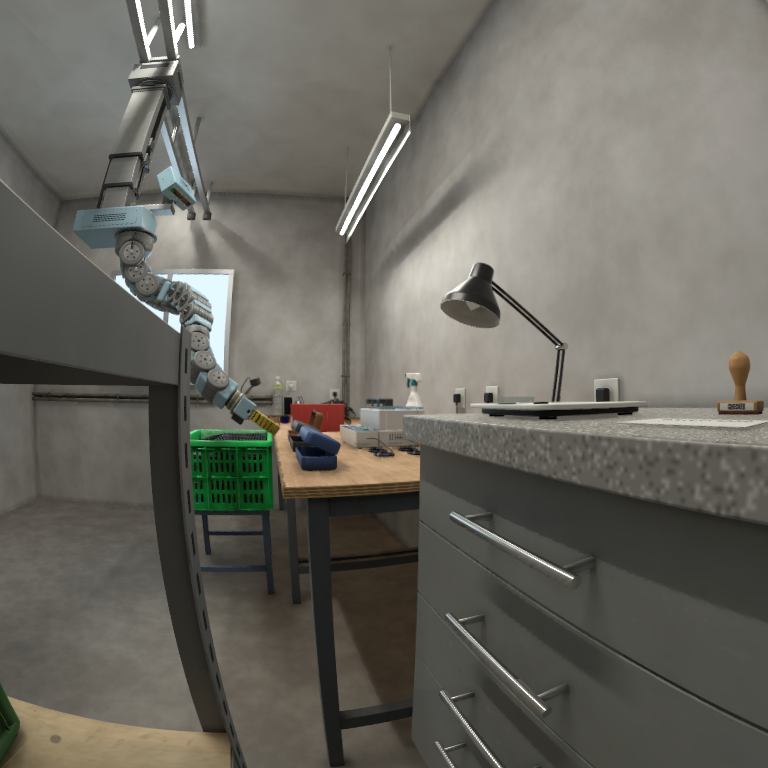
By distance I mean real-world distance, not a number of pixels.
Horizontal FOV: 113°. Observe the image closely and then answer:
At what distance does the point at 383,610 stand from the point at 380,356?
5.844 ft

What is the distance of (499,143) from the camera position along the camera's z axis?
50.12 inches

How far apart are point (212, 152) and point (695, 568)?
3.187 meters

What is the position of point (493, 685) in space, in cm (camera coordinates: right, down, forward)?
(13.4, 37.0, 36.4)

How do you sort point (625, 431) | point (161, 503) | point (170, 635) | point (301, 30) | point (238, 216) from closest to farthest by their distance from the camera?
1. point (625, 431)
2. point (161, 503)
3. point (170, 635)
4. point (301, 30)
5. point (238, 216)

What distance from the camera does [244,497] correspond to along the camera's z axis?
1.538 metres

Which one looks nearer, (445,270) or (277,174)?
(445,270)

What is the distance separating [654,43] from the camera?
1.738 feet

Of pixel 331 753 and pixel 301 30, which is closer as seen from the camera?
pixel 331 753

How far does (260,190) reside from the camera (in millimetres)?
2987

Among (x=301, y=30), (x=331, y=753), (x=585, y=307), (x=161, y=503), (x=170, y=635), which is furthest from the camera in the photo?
(x=301, y=30)

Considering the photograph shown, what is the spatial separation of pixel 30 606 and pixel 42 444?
81.45 inches

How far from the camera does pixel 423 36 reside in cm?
140.3

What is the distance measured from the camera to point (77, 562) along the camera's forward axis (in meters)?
1.473

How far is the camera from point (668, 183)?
0.629 meters

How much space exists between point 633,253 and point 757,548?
2.776ft

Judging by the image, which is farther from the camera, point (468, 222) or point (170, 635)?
point (468, 222)

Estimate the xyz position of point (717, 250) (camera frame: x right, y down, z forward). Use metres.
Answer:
(0.665, -0.266, 0.542)

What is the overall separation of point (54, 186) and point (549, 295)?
3.829 m

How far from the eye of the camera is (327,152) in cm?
250.0

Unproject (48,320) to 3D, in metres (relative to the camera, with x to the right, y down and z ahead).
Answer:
(-0.101, -0.019, 0.085)

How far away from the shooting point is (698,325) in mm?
608

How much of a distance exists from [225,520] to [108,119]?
295.3cm
